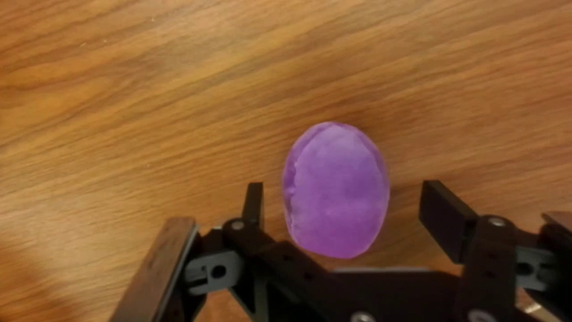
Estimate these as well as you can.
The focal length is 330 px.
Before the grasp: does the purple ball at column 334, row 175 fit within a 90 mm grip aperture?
Yes

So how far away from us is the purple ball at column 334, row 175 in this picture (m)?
0.154

